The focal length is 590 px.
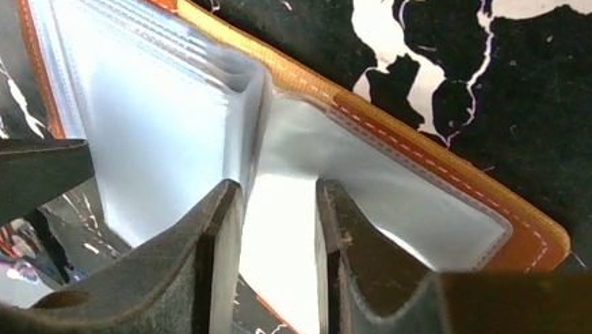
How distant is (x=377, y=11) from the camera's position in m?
0.110

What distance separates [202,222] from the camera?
0.118 metres

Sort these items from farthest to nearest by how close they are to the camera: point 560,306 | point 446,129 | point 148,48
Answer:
point 148,48
point 446,129
point 560,306

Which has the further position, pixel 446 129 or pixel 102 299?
pixel 446 129

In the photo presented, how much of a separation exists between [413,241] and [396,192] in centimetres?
1.5

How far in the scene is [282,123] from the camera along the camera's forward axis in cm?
14.1

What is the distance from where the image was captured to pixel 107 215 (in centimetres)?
22.0

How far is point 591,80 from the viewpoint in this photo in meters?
0.094

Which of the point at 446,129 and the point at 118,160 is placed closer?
the point at 446,129

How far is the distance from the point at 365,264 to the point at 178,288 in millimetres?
29

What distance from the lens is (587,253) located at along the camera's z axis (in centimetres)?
12.0

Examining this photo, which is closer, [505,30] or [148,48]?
[505,30]

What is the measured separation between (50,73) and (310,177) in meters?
0.094

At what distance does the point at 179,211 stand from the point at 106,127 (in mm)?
35

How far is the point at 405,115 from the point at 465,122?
13mm

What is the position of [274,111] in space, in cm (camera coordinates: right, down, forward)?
(-0.5, -1.3, 14.0)

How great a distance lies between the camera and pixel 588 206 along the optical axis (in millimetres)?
112

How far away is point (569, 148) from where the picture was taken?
10.6cm

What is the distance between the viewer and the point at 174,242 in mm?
102

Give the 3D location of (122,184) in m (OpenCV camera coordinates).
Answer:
(-0.058, 0.006, 0.198)

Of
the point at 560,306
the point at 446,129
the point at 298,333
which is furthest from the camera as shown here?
the point at 298,333

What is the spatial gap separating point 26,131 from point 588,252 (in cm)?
23.0

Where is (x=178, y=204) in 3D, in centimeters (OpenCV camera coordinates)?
(-3.6, 1.1, 18.2)
